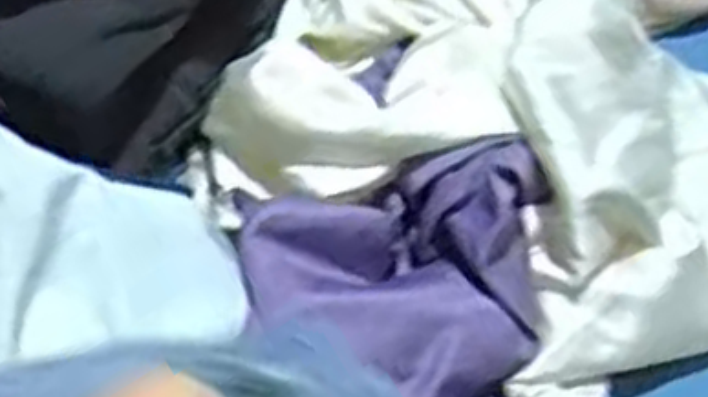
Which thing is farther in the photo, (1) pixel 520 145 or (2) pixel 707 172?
(2) pixel 707 172

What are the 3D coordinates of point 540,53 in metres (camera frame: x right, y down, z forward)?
(0.090, -0.069, 0.595)

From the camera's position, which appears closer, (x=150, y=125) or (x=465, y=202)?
(x=465, y=202)

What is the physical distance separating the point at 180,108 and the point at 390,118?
129 millimetres

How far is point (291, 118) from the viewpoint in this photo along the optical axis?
2.029ft

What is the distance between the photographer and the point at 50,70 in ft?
2.068

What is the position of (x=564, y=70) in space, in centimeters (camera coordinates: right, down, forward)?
(10.0, -6.1, 59.0)

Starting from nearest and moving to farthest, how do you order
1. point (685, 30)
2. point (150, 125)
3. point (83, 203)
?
point (83, 203) < point (150, 125) < point (685, 30)

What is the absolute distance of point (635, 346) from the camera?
0.595m

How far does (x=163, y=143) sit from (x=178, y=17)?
7.0 cm

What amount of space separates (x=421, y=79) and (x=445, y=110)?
2.2 cm

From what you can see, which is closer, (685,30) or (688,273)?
(688,273)

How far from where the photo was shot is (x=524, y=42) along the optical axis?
0.603 metres

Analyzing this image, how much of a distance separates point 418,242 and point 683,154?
0.167 m

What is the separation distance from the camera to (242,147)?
636 mm

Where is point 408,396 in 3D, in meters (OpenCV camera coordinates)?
(0.024, 0.087, 0.552)

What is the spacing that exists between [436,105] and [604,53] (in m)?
0.086

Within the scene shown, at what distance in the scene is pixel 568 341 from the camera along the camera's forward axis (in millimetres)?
581

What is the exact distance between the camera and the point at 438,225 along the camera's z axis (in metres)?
0.602

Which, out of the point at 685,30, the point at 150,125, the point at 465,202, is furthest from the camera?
the point at 685,30

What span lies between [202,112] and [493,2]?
168 millimetres

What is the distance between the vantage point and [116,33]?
63.2 cm

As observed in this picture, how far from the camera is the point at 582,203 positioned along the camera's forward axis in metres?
0.574
